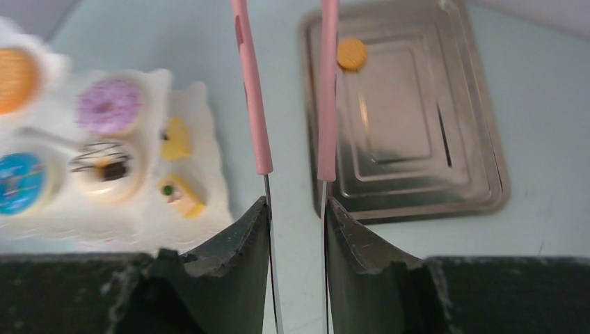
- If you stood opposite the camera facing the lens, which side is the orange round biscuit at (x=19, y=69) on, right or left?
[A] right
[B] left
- A
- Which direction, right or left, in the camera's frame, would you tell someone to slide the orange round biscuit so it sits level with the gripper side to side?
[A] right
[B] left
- A
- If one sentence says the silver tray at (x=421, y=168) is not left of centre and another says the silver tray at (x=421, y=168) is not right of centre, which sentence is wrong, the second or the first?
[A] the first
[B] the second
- B
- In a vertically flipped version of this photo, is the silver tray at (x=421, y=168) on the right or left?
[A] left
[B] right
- B
